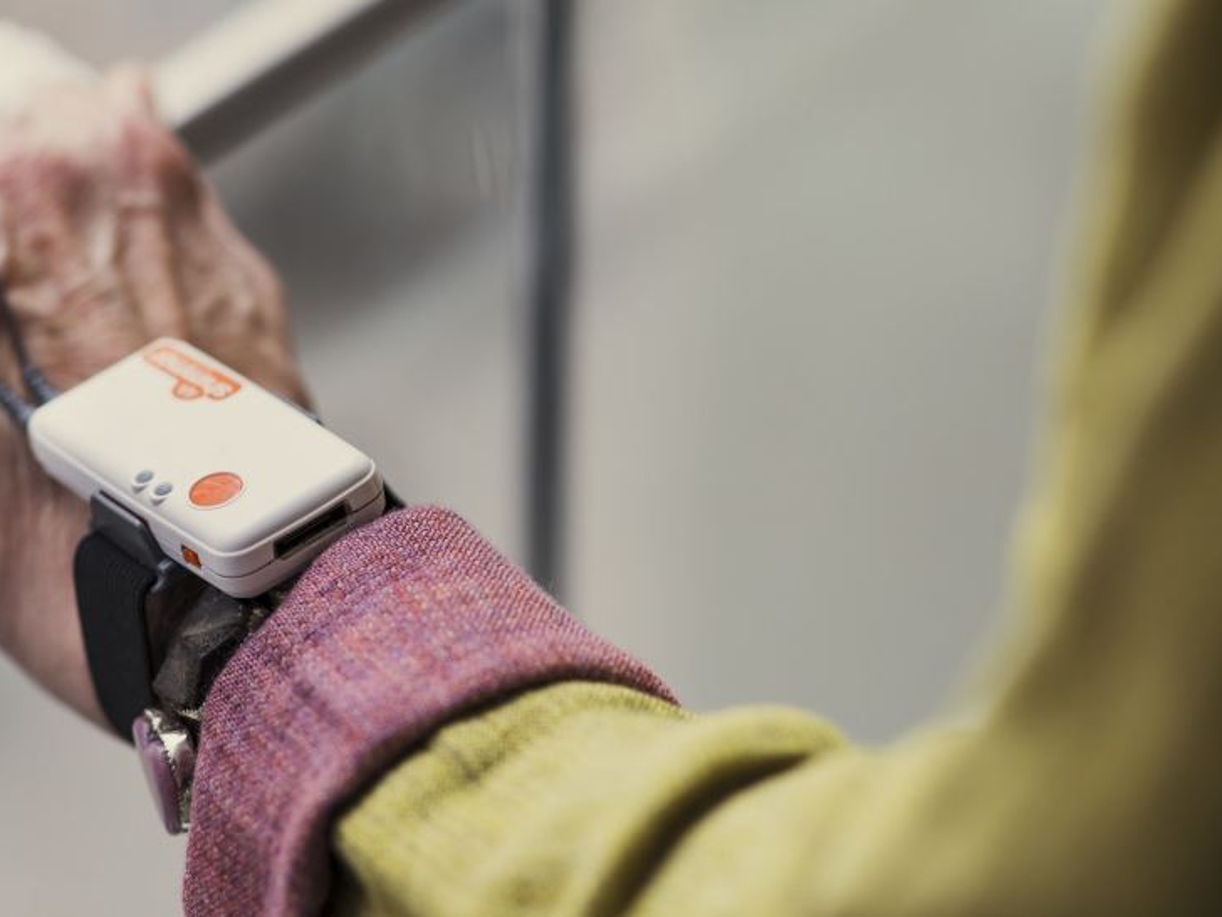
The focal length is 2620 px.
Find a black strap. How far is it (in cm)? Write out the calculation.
Pixel: (133, 607)
Edge pixels: (111, 726), (143, 519)
Size in the image = √((143 - 111)² + (726 - 519)²) = 209 px
Actual size ≈ 4.8 cm
Depth = focal length · actual size / size in the image = 2620 · 4.8 / 209 = 60.2 cm
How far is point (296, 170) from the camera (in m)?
0.826
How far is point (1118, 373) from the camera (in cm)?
40.1
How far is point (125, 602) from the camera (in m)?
0.599
